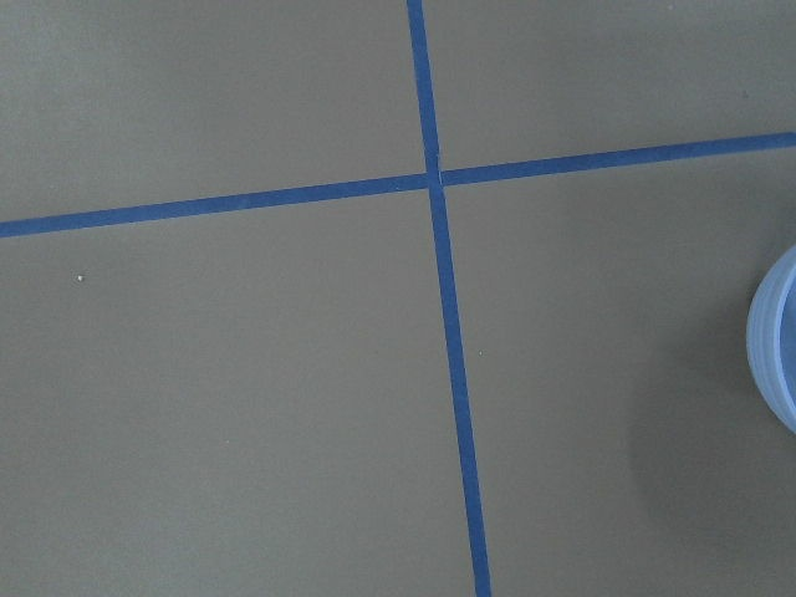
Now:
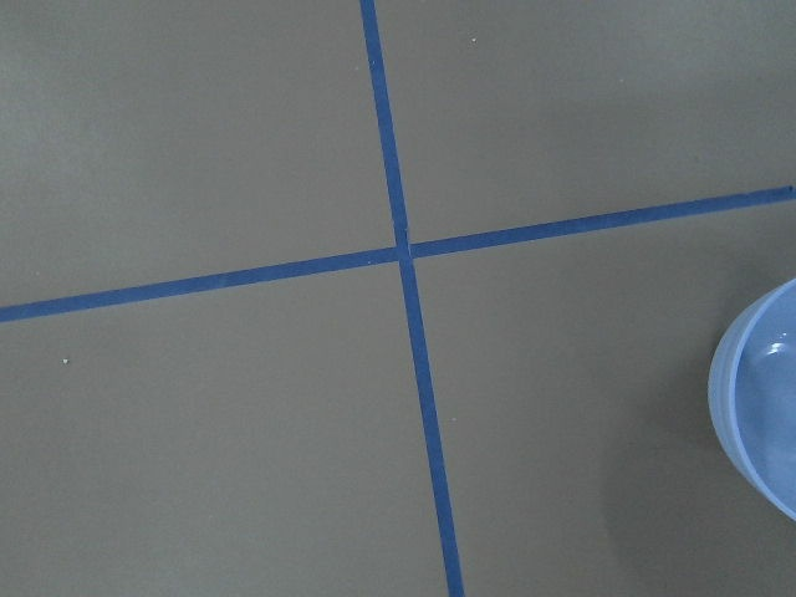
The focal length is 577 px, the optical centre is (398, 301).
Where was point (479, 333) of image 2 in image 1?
[509, 267]
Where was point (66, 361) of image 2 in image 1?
[81, 278]
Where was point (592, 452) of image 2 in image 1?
[620, 392]
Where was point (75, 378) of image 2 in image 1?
[89, 297]
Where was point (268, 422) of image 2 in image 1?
[287, 349]
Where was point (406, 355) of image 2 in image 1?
[432, 286]
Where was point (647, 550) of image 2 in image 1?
[671, 494]
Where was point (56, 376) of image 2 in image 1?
[70, 294]
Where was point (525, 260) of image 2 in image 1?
[561, 192]
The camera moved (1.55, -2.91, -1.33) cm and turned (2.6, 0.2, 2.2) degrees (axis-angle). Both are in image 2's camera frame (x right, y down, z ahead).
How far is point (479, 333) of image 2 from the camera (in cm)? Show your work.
In image 1: (509, 267)
Lens distortion: small
Without the rotation = (509, 267) rotated by (-2.6, -0.2, -2.2) degrees = (506, 289)
Disparity in y = 289 - 333 = -44 px
Pixels from centre = 289 - 301 = -12 px
Depth = (focal length * move down - pixels from centre * move ahead) / disparity = (577 * (-2.91) - (-12) * (-1.33)) / (-44) = (-1679.07 - 15.96) / (-44) = -1695.03 / (-44) = 38.5 cm
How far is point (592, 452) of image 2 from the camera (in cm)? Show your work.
In image 1: (620, 392)
Lens distortion: small
Without the rotation = (620, 392) rotated by (-2.6, -0.2, -2.2) degrees = (623, 410)
Disparity in y = 410 - 452 = -42 px
Pixels from centre = 410 - 301 = 109 px
Depth = (focal length * move down - pixels from centre * move ahead) / disparity = (577 * (-2.91) - 109 * (-1.33)) / (-42) = (-1679.07 - (-144.97)) / (-42) = -1534.1 / (-42) = 36.5 cm
